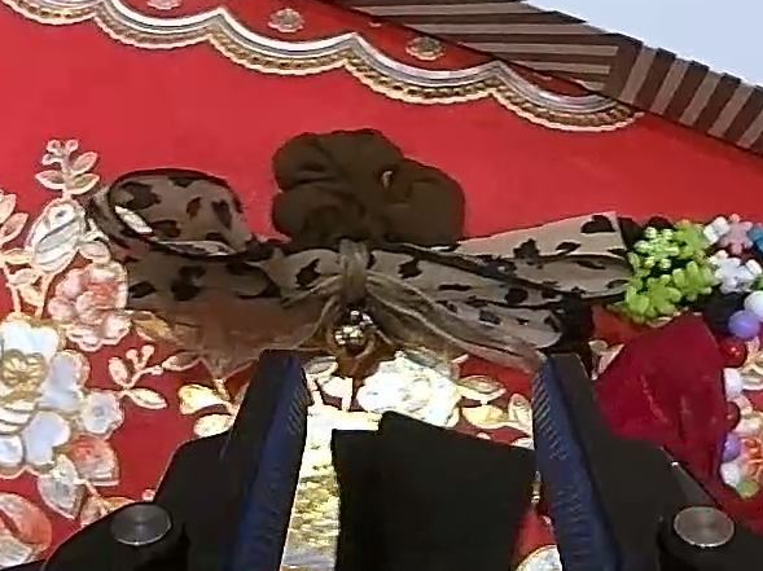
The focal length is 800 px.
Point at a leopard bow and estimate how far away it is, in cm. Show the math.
Position in the image: (500, 298)
Opposite edges: (118, 256), (582, 305)
Size in the image = sqrt((582 - 118)**2 + (305 - 256)**2) = 467 px
Actual size ~ 12.4 cm
Distance from the camera = focal length * actual size / size in the image = 800 * 12.4 / 467 = 21.2 cm
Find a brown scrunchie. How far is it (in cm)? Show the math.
Position in the image: (349, 187)
Opposite edges: (278, 189), (460, 187)
Size in the image = sqrt((460 - 278)**2 + (189 - 187)**2) = 182 px
Actual size ~ 5.2 cm
Distance from the camera = focal length * actual size / size in the image = 800 * 5.2 / 182 = 22.9 cm
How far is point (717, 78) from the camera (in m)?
0.23
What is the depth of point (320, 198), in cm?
21.3
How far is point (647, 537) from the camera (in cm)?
7.9
